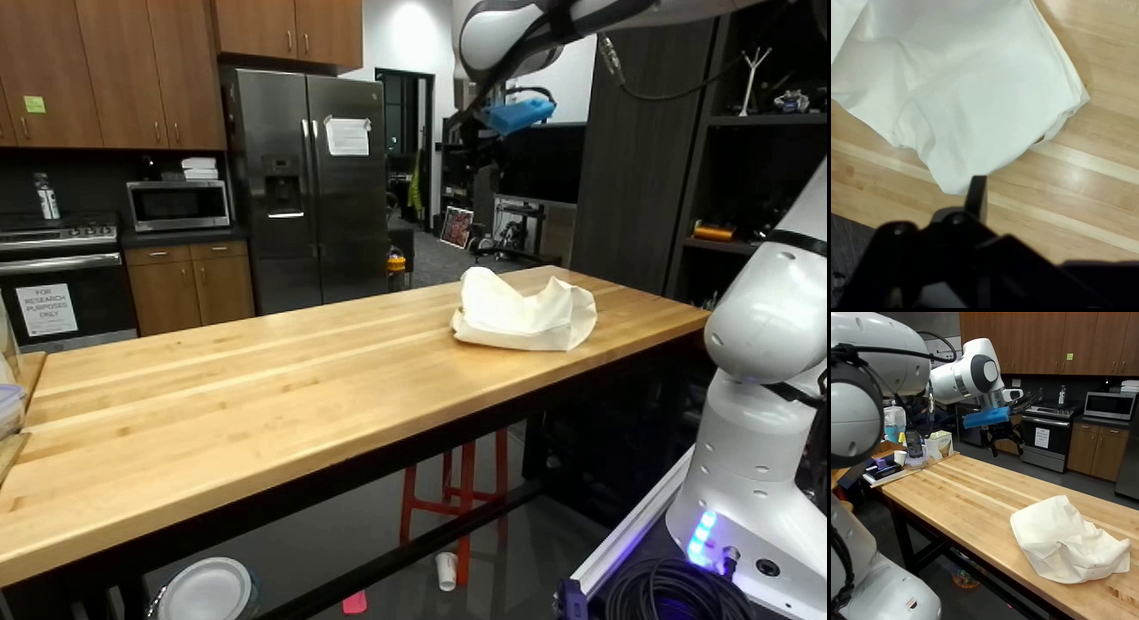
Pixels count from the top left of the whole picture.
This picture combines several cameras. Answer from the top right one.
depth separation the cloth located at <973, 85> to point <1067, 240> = 147 millimetres.
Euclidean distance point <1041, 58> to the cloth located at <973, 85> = 96 millimetres.
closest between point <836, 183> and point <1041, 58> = Point <1041, 58>.
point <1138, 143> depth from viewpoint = 449 millimetres.
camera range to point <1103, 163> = 480 millimetres.
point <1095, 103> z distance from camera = 446 millimetres.
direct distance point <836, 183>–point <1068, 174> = 482 millimetres.
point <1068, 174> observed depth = 508 millimetres.
